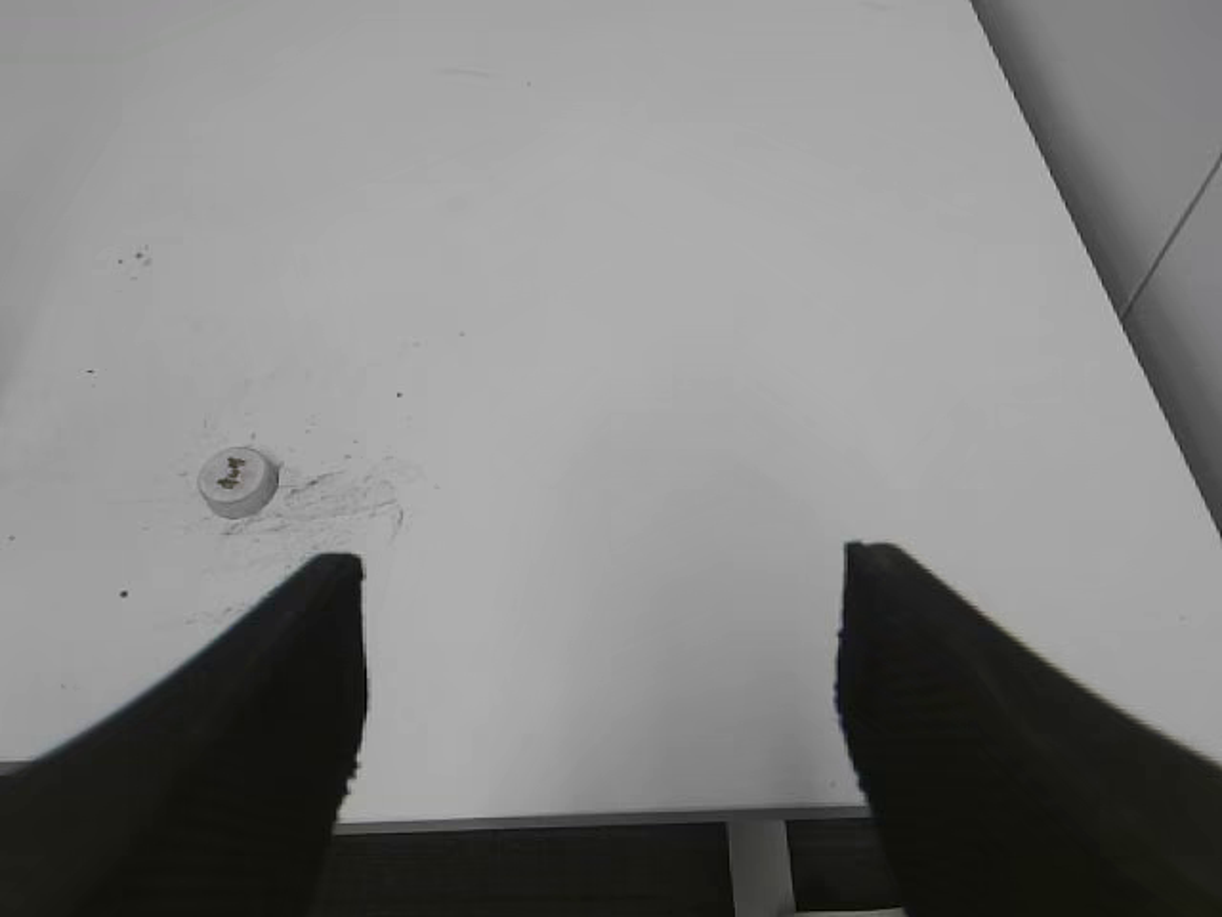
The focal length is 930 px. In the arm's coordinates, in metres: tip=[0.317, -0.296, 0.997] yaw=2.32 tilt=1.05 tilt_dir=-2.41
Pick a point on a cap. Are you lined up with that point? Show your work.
Cap: at (239, 480)
Spot straight below the gripper: (582, 910)
Gap right in the picture: about -0.143 m
Gap up in the picture: about 0.163 m
Picture right, in the arm's axes = (cos(yaw), sin(yaw)) = (cos(2.32), sin(2.32)) = (-0.681, 0.732)
Picture up, in the arm's axes = (-sin(yaw), cos(yaw)) = (-0.732, -0.681)
Move = gap right * picture right + gap up * picture up = -0.143 * (-0.681, 0.732) + 0.163 * (-0.732, -0.681) = (-0.022, -0.216) m
Goal = tip + move = (0.317, -0.296) + (-0.022, -0.216) = (0.295, -0.512) m
Length of the move = sqrt((-0.022)^2 + (-0.216)^2) = 0.217 m
Lined up (within 0.02 m)? 0.217 >= 0.02, so no
